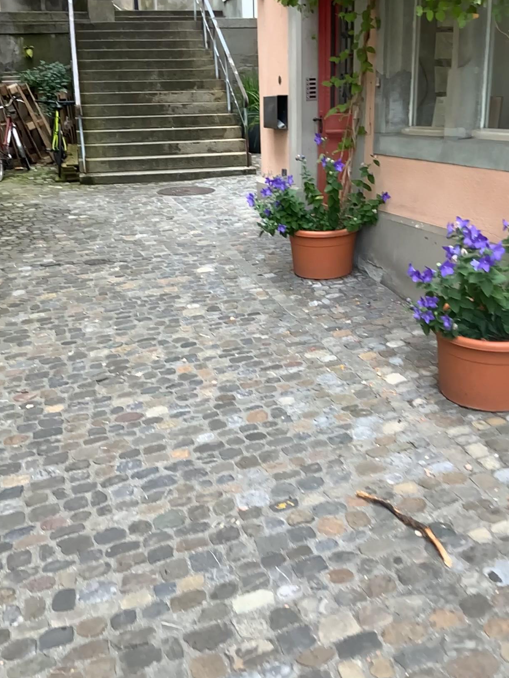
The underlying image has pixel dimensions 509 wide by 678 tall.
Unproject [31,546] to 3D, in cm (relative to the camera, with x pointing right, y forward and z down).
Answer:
(-76, 227, 71)

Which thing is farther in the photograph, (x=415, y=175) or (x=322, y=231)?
(x=322, y=231)

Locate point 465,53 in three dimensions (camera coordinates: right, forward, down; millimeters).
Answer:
(1160, 3652, -1569)

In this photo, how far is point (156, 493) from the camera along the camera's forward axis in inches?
99.0

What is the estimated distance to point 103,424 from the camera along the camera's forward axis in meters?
2.98

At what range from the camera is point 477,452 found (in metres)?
2.69

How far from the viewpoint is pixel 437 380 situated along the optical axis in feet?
10.6

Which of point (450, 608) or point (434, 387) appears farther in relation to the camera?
point (434, 387)

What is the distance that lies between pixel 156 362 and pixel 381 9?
2.84m

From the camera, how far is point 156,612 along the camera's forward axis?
1.99 meters

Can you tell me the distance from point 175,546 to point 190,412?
0.89 meters

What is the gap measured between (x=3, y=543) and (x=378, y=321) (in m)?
2.46

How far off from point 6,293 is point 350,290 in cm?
235

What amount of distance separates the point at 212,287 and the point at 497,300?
2280 mm

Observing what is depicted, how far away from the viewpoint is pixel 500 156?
3360 mm

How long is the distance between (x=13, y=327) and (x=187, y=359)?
121 centimetres

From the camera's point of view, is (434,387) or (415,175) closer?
(434,387)

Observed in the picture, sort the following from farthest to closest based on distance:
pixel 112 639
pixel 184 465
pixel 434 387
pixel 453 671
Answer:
1. pixel 434 387
2. pixel 184 465
3. pixel 112 639
4. pixel 453 671

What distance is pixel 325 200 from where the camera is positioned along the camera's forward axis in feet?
14.9

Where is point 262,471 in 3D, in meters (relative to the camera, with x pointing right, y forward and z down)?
(0.03, 2.62, 0.52)

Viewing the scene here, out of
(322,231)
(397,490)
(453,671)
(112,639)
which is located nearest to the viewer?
(453,671)

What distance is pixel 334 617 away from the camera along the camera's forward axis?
1940 mm

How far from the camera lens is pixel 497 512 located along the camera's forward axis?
2.35 meters
